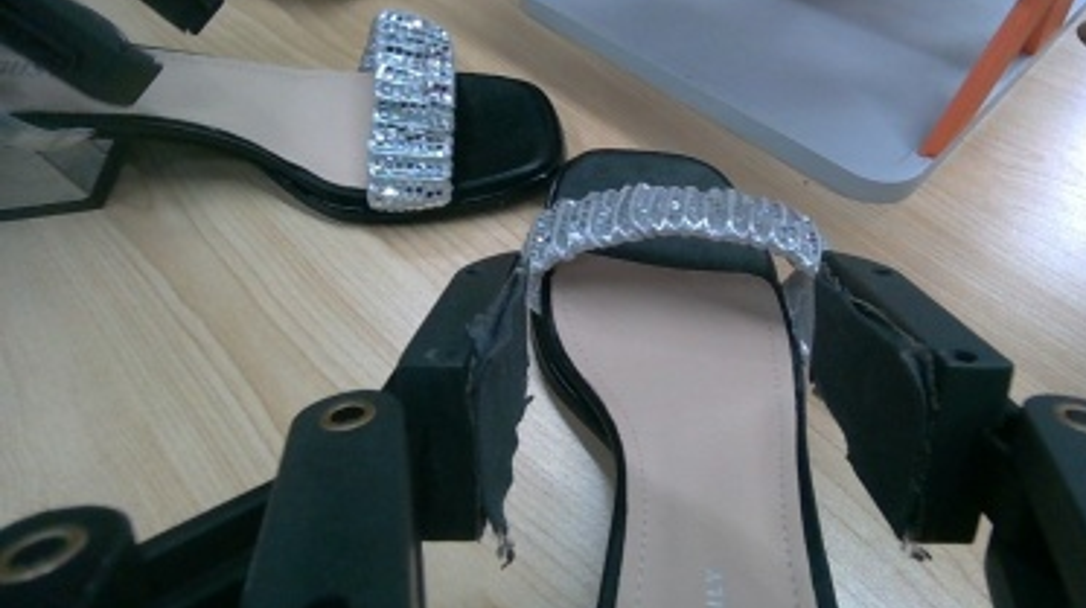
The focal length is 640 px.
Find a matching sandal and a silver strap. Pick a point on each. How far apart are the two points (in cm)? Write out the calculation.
Matching sandal: at (406, 141), depth: about 23.2 cm
Silver strap: at (409, 53), depth: about 24.7 cm
Difference in the image plane: about 3.7 cm
Depth difference = 24.7 - 23.2 = 1.5 cm
Distance = sqrt(difference in the image plane^2 + depth difference^2) = sqrt(3.7^2 + 1.5^2) = 4.0 cm
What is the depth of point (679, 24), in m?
0.331
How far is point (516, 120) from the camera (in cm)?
26.6
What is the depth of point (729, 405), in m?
0.181
